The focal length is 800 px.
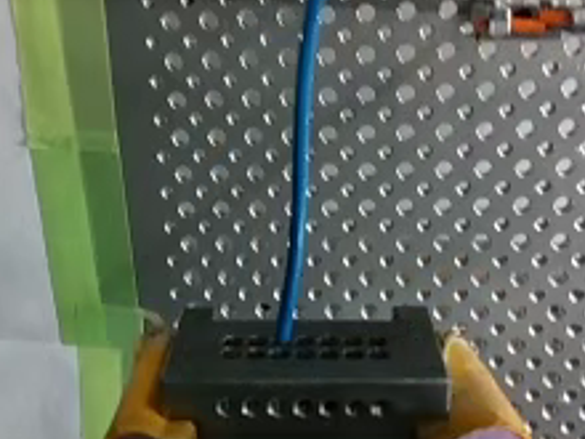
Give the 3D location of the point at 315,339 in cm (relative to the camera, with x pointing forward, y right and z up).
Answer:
(12.4, 0.4, -1.9)

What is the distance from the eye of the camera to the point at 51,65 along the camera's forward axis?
43.1 centimetres

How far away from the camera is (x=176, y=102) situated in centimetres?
42.8

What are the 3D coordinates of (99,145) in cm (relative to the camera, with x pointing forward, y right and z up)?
(43.9, -10.5, 4.0)

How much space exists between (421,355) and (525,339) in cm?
34.2

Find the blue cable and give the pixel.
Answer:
(301, 155)

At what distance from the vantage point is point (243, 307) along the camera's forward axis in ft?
1.49

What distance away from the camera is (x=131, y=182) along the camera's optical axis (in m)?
0.44

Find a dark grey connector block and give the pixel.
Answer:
[304, 357]

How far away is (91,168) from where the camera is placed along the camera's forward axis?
44.3 cm

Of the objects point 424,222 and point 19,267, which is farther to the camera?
point 19,267

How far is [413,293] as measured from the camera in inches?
17.36

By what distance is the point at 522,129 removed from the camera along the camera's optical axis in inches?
16.26

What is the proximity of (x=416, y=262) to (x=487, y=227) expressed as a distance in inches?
1.66

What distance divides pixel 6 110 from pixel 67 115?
0.114ft

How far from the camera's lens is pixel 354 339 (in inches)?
4.89

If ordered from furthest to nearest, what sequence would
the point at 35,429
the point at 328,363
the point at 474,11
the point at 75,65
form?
1. the point at 35,429
2. the point at 75,65
3. the point at 474,11
4. the point at 328,363

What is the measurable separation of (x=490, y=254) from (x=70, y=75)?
0.800ft

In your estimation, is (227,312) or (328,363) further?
(227,312)
